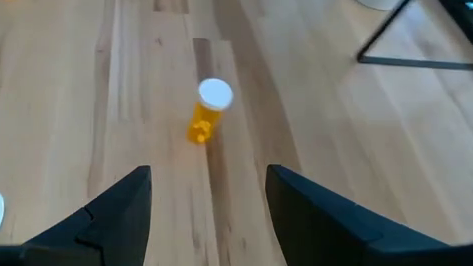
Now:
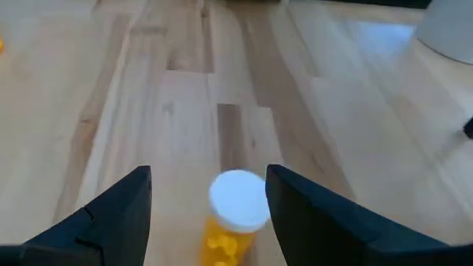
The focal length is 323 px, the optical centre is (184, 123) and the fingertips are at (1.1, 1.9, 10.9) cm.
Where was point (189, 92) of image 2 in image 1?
[172, 29]
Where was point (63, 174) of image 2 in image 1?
[94, 89]
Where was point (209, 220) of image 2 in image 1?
[196, 106]
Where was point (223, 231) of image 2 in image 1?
[203, 113]
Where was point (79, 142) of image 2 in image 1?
[99, 66]
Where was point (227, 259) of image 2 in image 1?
[204, 133]
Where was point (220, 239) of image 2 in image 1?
[200, 122]
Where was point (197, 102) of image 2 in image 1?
[179, 37]
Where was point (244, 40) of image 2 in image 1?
out of view
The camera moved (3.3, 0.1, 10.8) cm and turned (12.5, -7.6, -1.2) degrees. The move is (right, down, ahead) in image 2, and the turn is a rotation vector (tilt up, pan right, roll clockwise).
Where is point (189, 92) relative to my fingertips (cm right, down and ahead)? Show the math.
In image 1: (172, 29)
Lens distortion: small
Corrected for the turn = (172, 29) rotated by (-12.5, 7.6, 1.2) degrees = (216, 102)
Disparity in x = 216 - 189 = 27 px
Pixels from centre = 216 - 184 = 32 px
Depth = (focal length * move right - pixels from centre * move ahead) / disparity = (323 * 3.3 - 32 * 10.8) / 27 = (1065.9 - 345.6) / 27 = 720.3 / 27 = 26.7 cm
Right of the camera = (x - centre x) * depth / focal length = (189 - 184) * 26.7 / 323 = 0.4 cm
Down from the camera = (y - centre y) * depth / focal length = (92 - 123) * 26.7 / 323 = -2.6 cm
Offset = (right, down, depth) - fingertips = (0.4, -2.6, 26.7) - (1.1, 1.9, 10.9) = (-0.7, -4.5, 15.8) cm
Between the fingers? no
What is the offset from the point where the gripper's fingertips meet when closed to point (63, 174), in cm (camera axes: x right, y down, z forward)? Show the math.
In image 1: (94, 89)
Lens distortion: small
Corrected for the turn = (94, 89) rotated by (-12.5, 7.6, 1.2) degrees = (139, 158)
Disparity in x = 139 - 63 = 76 px
Pixels from centre = 139 - 184 = -45 px
Depth = (focal length * move right - pixels from centre * move ahead) / disparity = (323 * 3.3 - (-45) * 10.8) / 76 = (1065.9 - (-486)) / 76 = 1551.9 / 76 = 20.4 cm
Right of the camera = (x - centre x) * depth / focal length = (63 - 184) * 20.4 / 323 = -7.6 cm
Down from the camera = (y - centre y) * depth / focal length = (174 - 123) * 20.4 / 323 = 3.2 cm
Offset = (right, down, depth) - fingertips = (-7.6, 3.2, 20.4) - (1.1, 1.9, 10.9) = (-8.7, 1.3, 9.5) cm
Between the fingers? no
